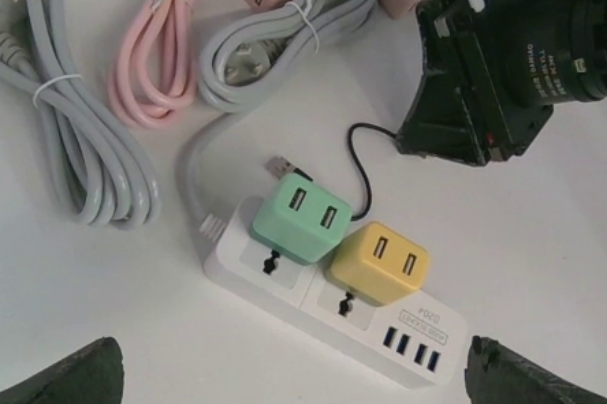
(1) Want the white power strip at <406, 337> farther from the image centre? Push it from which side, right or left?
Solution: Left
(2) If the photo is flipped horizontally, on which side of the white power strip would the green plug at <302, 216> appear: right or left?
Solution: Right
